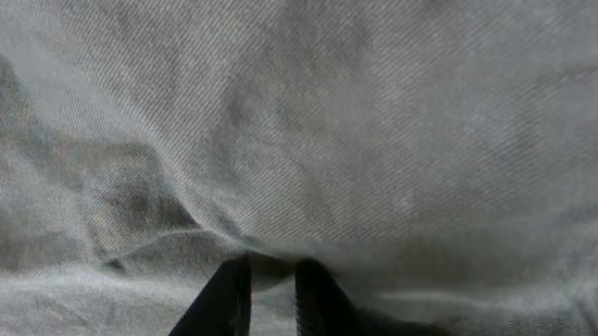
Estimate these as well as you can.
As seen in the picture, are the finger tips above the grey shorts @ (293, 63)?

no

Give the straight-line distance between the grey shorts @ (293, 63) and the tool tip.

0.05 m

